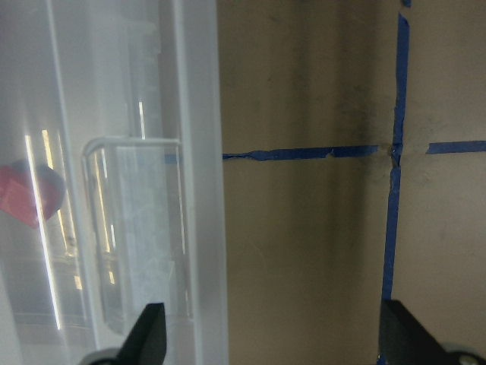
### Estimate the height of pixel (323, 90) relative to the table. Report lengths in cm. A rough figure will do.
about 0 centimetres

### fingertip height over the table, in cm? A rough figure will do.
about 18 centimetres

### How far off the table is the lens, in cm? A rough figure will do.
about 32 centimetres

